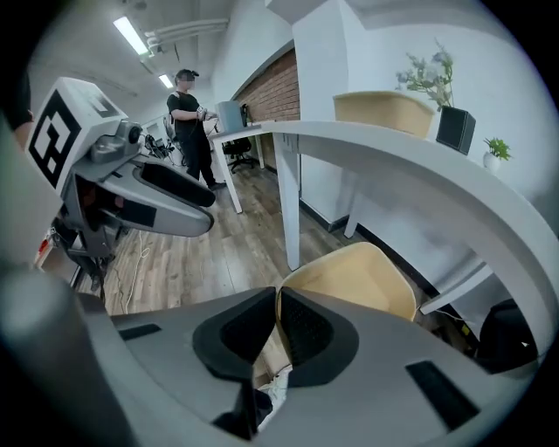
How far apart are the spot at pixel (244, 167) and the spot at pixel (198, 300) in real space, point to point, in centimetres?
241.7 centimetres.
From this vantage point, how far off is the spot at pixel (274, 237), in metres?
1.035 metres.
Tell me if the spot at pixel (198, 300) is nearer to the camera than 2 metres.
Yes.
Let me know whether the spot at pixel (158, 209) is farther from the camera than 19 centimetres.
No.
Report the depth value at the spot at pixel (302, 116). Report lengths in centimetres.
75.9 centimetres.
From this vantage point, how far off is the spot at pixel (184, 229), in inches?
4.1 inches.
